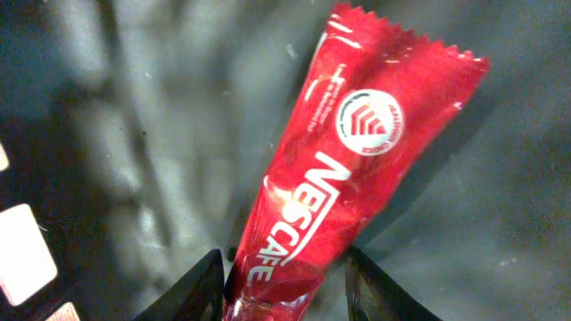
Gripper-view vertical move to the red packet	Up
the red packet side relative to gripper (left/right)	Right
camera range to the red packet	2.4in
